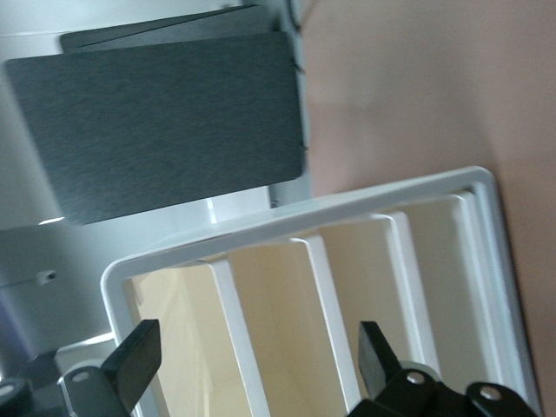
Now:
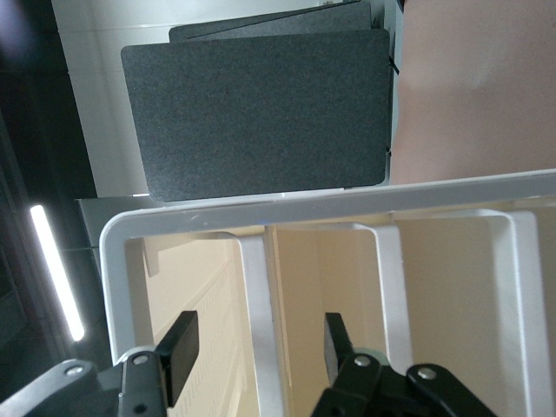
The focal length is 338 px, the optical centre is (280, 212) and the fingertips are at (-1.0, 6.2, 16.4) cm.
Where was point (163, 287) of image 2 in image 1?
[149, 311]
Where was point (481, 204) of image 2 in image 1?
[373, 211]
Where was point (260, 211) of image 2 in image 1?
[224, 241]
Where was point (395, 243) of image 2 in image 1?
[321, 247]
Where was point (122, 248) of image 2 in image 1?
[121, 288]
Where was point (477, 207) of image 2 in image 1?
[370, 213]
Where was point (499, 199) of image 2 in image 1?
[384, 206]
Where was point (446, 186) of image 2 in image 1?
[348, 205]
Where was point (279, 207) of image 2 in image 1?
[237, 236]
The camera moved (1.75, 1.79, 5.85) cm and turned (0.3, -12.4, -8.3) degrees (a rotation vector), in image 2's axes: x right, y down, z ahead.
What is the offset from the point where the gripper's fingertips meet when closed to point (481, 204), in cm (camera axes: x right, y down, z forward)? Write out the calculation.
Match in image 1: (373, 211)
Lens distortion: small
With the camera's turn undone = (373, 211) rotated by (-0.3, 12.4, 8.3) degrees = (457, 233)
Shift in y = 233 − 204 = 29 px
Pixels from centre = 233 − 212 = 21 px
Depth = (focal length × move down − pixels from centre × move ahead) ÷ shift = (338 × 1.79 − 21 × 5.85) ÷ 29 = (605.02 − 122.85) ÷ 29 = 482.17 ÷ 29 = 16.6 cm
Right of the camera = (x − centre x) × depth ÷ focal length = (481 − 280) × 16.6 ÷ 338 = 9.9 cm
Down from the camera = (y − centre y) × depth ÷ focal length = (204 − 212) × 16.6 ÷ 338 = -0.4 cm
From the fingertips = (right, down, depth) − fingertips = (9.9, -0.4, 16.6) − (-1.0, 6.2, 16.4) = (10.9, -6.6, 0.2) cm
Between the fingers? no
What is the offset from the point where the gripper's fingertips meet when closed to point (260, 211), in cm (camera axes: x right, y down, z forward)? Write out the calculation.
Match in image 1: (224, 241)
Lens distortion: small
With the camera's turn undone = (224, 241) rotated by (-0.3, 12.4, 8.3) degrees = (294, 239)
Shift in x = 294 − 260 = 34 px
Pixels from centre = 294 − 280 = 14 px
Depth = (focal length × move right − pixels from centre × move ahead) ÷ shift = (338 × 1.75 − 14 × 5.85) ÷ 34 = (591.5 − 81.9) ÷ 34 = 509.6 ÷ 34 = 15.0 cm
Right of the camera = (x − centre x) × depth ÷ focal length = (260 − 280) × 15.0 ÷ 338 = -0.9 cm
Down from the camera = (y − centre y) × depth ÷ focal length = (211 − 212) × 15.0 ÷ 338 = 0.0 cm
From the fingertips = (right, down, depth) − fingertips = (-0.9, 0.0, 15.0) − (-1.0, 6.2, 16.4) = (0.1, -6.2, -1.4) cm
Between the fingers? no
